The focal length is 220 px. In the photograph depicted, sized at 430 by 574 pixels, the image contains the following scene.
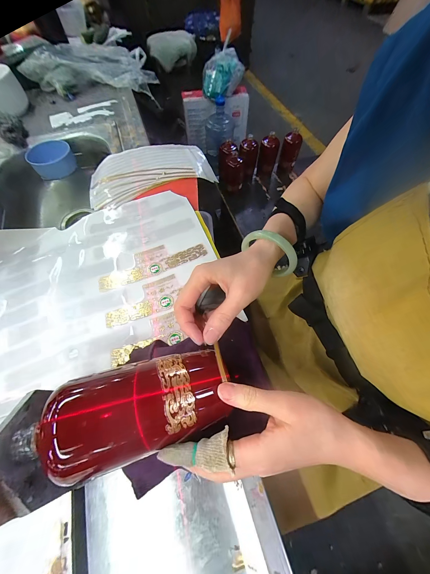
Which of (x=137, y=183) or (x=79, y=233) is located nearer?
(x=79, y=233)

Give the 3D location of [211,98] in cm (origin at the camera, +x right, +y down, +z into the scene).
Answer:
(-2.6, -130.3, 152.6)

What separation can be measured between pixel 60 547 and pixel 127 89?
1043 millimetres

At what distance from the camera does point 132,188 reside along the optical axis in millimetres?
484

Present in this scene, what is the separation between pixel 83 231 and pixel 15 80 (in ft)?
2.057

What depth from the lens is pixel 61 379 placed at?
312 millimetres

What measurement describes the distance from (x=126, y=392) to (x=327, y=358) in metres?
0.289

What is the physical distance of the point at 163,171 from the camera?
20.07 inches

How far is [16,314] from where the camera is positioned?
35.9 centimetres

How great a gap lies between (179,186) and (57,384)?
42.7 centimetres

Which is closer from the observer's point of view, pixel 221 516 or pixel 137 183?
pixel 221 516

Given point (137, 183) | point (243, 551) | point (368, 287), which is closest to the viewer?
point (368, 287)

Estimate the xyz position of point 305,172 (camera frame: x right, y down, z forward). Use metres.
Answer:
(0.152, -0.191, 0.370)

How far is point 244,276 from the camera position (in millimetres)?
229

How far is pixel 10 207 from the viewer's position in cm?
65.0

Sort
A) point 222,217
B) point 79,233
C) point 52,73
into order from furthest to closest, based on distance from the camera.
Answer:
point 222,217
point 52,73
point 79,233

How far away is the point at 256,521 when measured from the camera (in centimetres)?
24.0

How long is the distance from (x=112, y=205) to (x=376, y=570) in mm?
1311

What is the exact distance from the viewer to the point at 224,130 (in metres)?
1.566

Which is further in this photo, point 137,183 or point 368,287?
point 137,183

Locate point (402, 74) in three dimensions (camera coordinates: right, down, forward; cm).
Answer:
(14.6, -16.5, 17.2)

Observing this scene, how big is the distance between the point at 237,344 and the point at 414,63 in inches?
11.80

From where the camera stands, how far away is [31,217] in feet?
2.264
